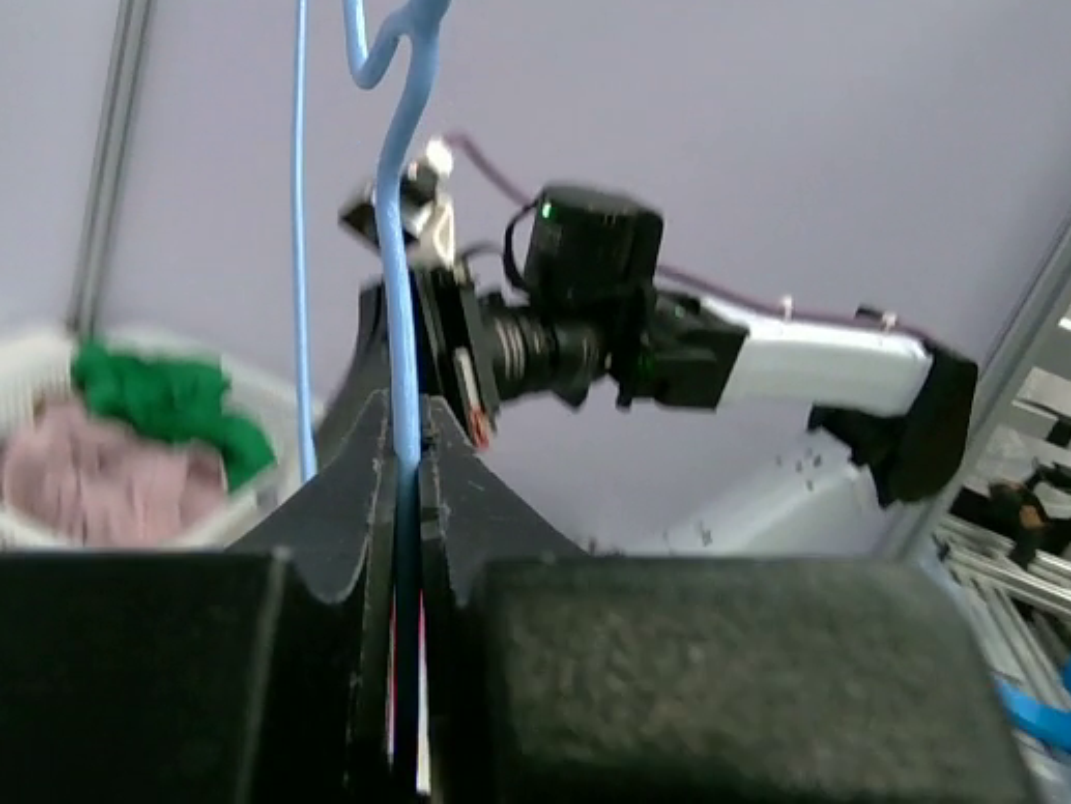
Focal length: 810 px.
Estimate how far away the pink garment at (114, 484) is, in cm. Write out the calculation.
Actual size ≈ 15.5 cm
Edges: (5, 444), (203, 517)
Apparent size = √((203 - 5)² + (517 - 444)²) = 211 px
Depth = focal length · actual size / apparent size = 810 · 15.5 / 211 = 59.5 cm
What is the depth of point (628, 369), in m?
0.48
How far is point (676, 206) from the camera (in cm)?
84.1
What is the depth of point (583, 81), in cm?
84.1
